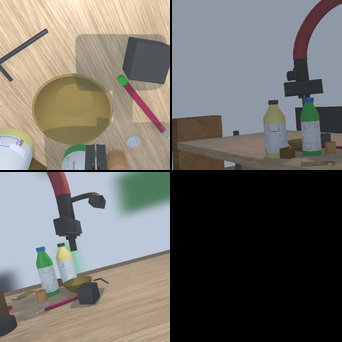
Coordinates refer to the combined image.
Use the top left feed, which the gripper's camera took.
- How far away does the hex key @ (17, 51) sit from the point where this was shot?
A) 340 mm
B) 236 mm
C) 491 mm
D) 163 mm
- B
- Give me the range from the camera to the pen @ (142, 104).
A) 58 mm
B) 28 mm
C) 258 mm
D) 123 mm
- C
- For this image, is the coin @ (133, 141) less than 500 mm away from the camera?
A) Yes
B) No
- A
- Of the bowl @ (72, 109) and the cube @ (147, 60), which sits deeper in the scene?
A) the cube
B) the bowl
- B
- Can you estimate how far the bowl @ (72, 109) is from the cube @ (147, 60)?
A) 123 mm
B) 181 mm
- A
- Which sits further from the lens, point (169, 34) or the cylinder @ (117, 165)?
A) the cylinder @ (117, 165)
B) point (169, 34)
- A
- How long would a straight line from the coin @ (133, 141) to point (169, 34) be?
A) 84 mm
B) 164 mm
C) 43 mm
- B
